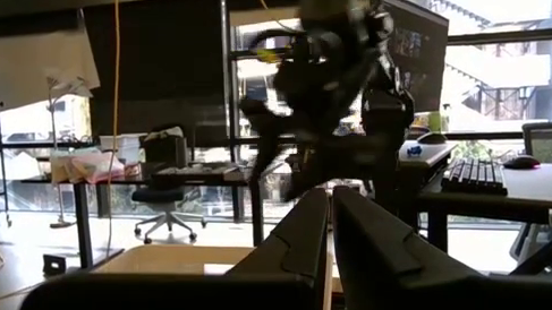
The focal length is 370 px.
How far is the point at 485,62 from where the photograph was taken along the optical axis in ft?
9.476

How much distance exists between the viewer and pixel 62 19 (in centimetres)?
342.2

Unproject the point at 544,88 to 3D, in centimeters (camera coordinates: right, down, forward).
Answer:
(215.9, -53.2, 283.8)

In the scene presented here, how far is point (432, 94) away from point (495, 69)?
190.1 cm

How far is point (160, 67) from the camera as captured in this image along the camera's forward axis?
3292mm

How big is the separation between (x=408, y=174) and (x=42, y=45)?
12.263ft

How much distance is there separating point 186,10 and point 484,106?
266.7cm

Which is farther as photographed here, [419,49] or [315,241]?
[419,49]

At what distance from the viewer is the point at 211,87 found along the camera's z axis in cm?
322.4

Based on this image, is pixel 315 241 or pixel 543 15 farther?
pixel 543 15

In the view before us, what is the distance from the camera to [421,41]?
125.7 centimetres

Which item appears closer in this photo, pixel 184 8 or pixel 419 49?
pixel 419 49

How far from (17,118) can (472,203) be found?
4.122 metres

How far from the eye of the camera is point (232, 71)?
322.5cm

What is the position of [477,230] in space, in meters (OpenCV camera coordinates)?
(1.546, 0.578, 2.763)

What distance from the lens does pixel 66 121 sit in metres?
3.536

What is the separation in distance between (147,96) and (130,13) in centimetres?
77.0

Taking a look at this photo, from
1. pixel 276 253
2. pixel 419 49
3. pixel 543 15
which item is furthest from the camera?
pixel 543 15

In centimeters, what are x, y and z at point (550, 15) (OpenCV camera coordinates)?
(215.1, -109.7, 274.6)

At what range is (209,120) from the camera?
3.251 meters

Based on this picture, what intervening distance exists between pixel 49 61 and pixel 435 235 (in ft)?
12.218

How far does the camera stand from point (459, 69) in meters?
2.947

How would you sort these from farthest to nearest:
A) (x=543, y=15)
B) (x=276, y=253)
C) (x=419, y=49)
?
(x=543, y=15) > (x=419, y=49) > (x=276, y=253)
